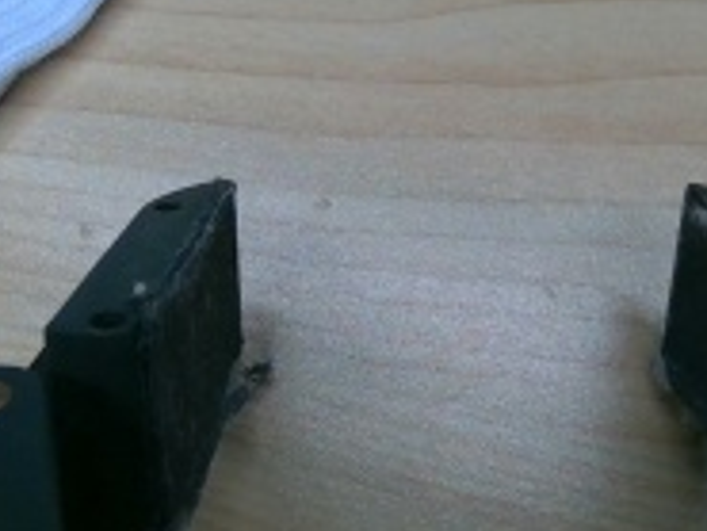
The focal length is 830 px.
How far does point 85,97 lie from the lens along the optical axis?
12.6 cm

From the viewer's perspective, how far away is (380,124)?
122 mm

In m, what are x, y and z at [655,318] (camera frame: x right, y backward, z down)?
(0.039, -0.106, 0.007)

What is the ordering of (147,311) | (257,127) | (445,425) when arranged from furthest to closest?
(257,127)
(445,425)
(147,311)

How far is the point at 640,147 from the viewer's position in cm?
11.8

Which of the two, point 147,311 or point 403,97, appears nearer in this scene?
point 147,311

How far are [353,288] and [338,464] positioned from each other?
0.075 ft

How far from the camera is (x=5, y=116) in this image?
0.125m

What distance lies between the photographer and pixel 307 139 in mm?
121

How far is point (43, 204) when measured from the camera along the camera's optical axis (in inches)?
4.64

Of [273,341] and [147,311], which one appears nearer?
[147,311]

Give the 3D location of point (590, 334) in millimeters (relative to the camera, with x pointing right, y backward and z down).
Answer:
(30, -106, 9)

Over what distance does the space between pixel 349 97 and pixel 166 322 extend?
6.6 cm

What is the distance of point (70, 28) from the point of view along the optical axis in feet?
0.419

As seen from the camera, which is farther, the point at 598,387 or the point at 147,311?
the point at 598,387

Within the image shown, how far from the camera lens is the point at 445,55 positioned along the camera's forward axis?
0.417ft

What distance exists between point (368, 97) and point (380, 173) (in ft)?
0.046

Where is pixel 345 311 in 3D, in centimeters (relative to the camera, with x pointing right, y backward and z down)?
(-0.1, -10.9, 0.6)

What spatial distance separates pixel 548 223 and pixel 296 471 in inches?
1.84

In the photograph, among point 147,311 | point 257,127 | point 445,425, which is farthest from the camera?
point 257,127

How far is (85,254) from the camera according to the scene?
0.114 meters
